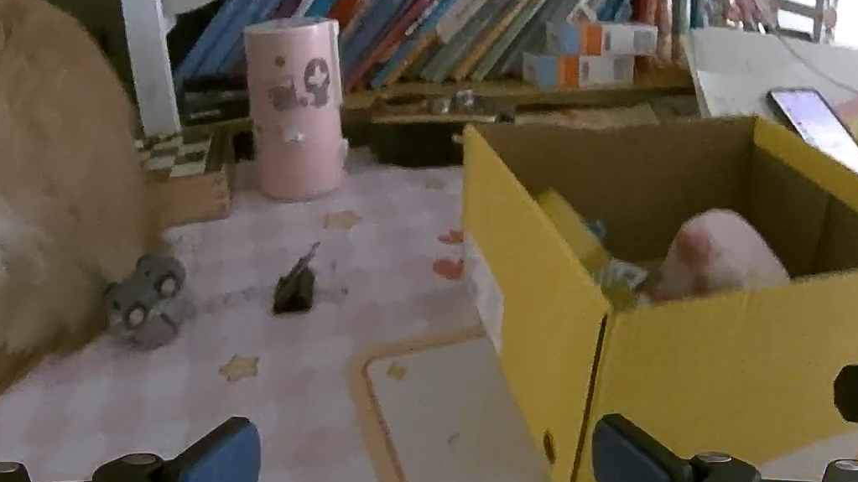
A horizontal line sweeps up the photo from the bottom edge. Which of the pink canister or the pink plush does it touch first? the pink plush
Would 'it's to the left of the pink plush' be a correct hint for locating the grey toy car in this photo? yes
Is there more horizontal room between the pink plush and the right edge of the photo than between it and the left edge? no
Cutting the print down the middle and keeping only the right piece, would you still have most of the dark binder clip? no
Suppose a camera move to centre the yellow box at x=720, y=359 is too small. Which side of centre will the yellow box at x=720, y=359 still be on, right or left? right
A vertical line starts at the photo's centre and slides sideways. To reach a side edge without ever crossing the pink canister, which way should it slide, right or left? right
